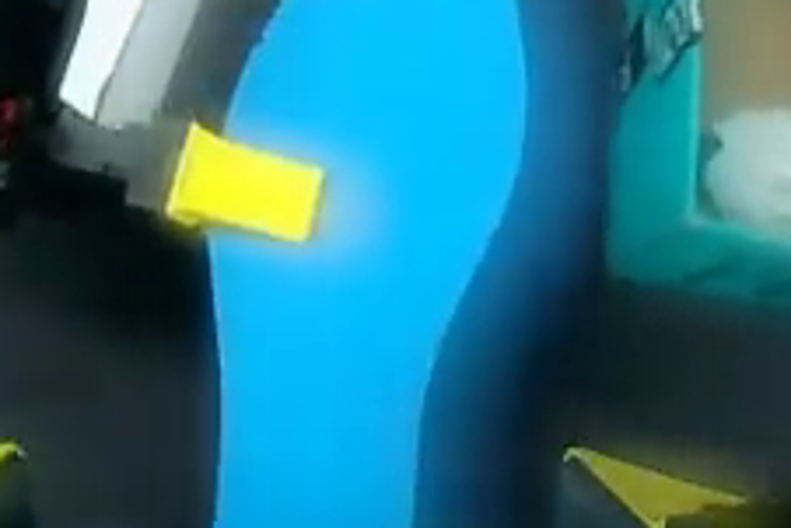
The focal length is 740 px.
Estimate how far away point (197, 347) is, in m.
0.51
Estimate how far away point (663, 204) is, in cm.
39.0
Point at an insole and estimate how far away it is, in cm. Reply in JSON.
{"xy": [383, 78], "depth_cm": 21.7}
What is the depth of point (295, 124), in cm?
21.9
